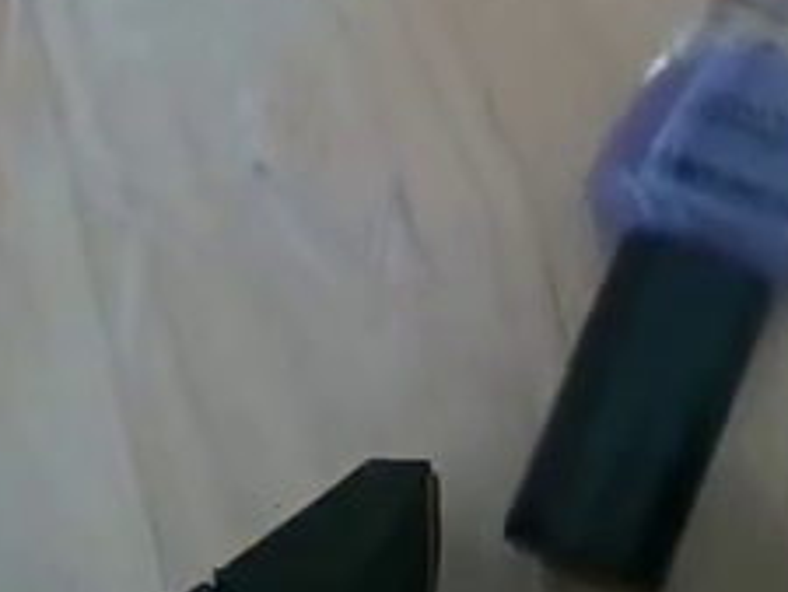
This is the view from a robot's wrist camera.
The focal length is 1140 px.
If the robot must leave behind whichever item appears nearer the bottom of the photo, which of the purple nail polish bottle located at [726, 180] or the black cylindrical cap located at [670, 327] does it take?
the purple nail polish bottle
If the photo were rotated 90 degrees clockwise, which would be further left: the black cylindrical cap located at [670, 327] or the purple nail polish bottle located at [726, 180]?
the black cylindrical cap
